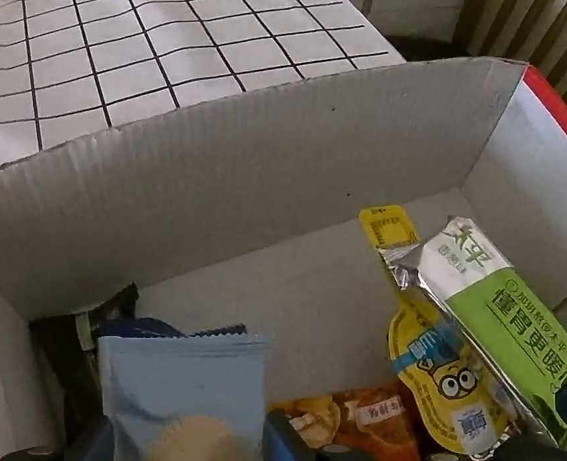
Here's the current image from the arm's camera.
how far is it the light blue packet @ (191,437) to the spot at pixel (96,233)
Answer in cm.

9.3

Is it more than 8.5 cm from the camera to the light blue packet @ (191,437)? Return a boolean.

True

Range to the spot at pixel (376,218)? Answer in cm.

23.2

